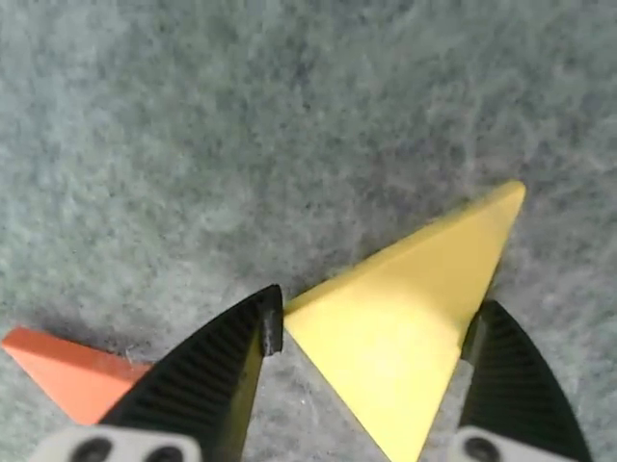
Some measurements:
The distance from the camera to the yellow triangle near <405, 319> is twelve centimetres.
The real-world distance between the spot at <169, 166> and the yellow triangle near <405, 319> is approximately seven centimetres.
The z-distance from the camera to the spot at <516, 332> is eleven centimetres.
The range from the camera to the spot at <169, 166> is eleven centimetres.
